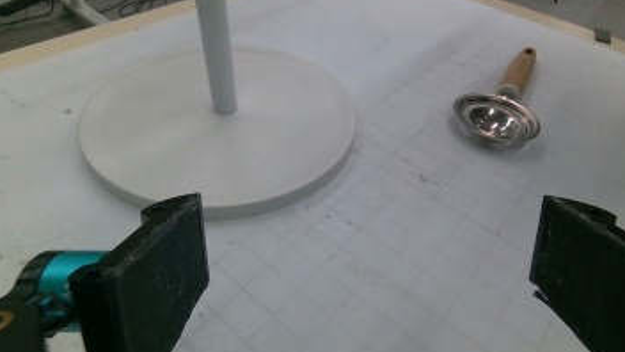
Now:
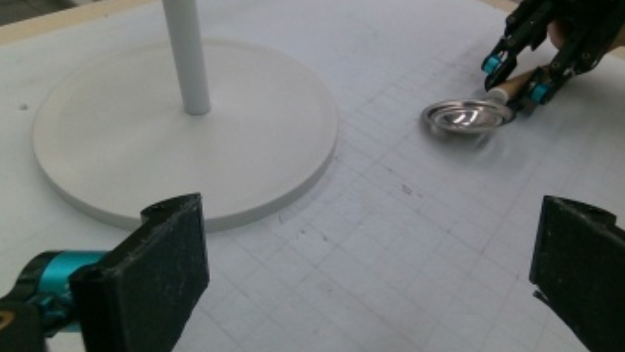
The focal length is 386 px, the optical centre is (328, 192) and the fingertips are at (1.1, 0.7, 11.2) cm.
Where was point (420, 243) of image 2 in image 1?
[438, 226]
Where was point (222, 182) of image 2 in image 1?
[250, 173]
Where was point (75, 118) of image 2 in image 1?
[115, 119]
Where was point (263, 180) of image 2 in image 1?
[289, 170]
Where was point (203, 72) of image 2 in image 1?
[232, 73]
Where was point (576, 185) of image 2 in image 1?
[586, 172]
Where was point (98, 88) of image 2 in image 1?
[134, 92]
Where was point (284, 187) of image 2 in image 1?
[308, 177]
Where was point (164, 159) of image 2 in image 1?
[197, 153]
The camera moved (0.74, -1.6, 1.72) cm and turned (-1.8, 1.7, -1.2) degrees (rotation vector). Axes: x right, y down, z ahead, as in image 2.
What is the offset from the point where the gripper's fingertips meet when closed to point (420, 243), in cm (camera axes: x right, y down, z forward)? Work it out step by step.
In image 1: (438, 226)
Lens distortion: small
Without the rotation = (438, 226) rotated by (1.8, -1.7, 1.2) degrees = (425, 216)
Disparity in y = 216 - 243 = -27 px
Pixels from centre = 216 - 192 = 24 px
Depth = (focal length × move down - pixels from centre × move ahead) / disparity = (386 × (-1.6) - 24 × 1.72) / (-27) = (-617.6 - 41.28) / (-27) = -658.88 / (-27) = 24.4 cm
Right of the camera = (x - centre x) × depth / focal length = (420 - 328) × 24.4 / 386 = 5.8 cm
Down from the camera = (y - centre y) × depth / focal length = (243 - 192) × 24.4 / 386 = 3.2 cm
From the fingertips = (right, down, depth) - fingertips = (5.8, 3.2, 24.4) - (1.1, 0.7, 11.2) = (4.7, 2.5, 13.2) cm
Between the fingers? no
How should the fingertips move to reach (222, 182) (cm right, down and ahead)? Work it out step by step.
In image 1: (250, 173)
Lens distortion: small
Without the rotation = (250, 173) rotated by (1.8, -1.7, 1.2) degrees = (238, 159)
Disparity in y = 159 - 182 = -23 px
Pixels from centre = 159 - 192 = -33 px
Depth = (focal length × move down - pixels from centre × move ahead) / disparity = (386 × (-1.6) - (-33) × 1.72) / (-23) = (-617.6 - (-56.76)) / (-23) = -560.84 / (-23) = 24.4 cm
Right of the camera = (x - centre x) × depth / focal length = (222 - 328) × 24.4 / 386 = -6.7 cm
Down from the camera = (y - centre y) × depth / focal length = (182 - 192) × 24.4 / 386 = -0.6 cm
From the fingertips = (right, down, depth) - fingertips = (-6.7, -0.6, 24.4) - (1.1, 0.7, 11.2) = (-7.8, -1.3, 13.2) cm
Between the fingers? no
